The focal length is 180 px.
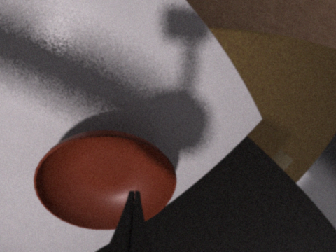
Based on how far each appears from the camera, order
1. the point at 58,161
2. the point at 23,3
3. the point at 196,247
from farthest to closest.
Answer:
the point at 196,247, the point at 58,161, the point at 23,3

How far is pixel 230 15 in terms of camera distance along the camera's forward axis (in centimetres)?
53.0

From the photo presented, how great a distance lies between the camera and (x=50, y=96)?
18.0cm

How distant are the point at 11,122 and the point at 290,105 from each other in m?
2.395

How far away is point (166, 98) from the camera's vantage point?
233 mm

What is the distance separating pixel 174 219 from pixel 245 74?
49.47 inches

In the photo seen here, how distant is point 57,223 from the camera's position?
0.294 meters

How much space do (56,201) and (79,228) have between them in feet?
0.528

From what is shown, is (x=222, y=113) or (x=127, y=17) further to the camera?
(x=222, y=113)

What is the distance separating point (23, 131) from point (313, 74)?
269.9 centimetres

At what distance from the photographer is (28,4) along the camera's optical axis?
118 mm

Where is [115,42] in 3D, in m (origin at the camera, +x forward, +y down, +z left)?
(0.178, -0.093, 0.057)

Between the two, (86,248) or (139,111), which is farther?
(86,248)

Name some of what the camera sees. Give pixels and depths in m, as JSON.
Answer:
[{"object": "bowl", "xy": [103, 177], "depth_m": 0.261}]

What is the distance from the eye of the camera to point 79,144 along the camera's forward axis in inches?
8.33

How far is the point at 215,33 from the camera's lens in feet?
3.730

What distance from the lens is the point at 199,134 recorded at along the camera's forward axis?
0.928ft

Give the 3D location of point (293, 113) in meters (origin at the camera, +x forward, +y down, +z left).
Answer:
(1.917, -0.163, -1.617)
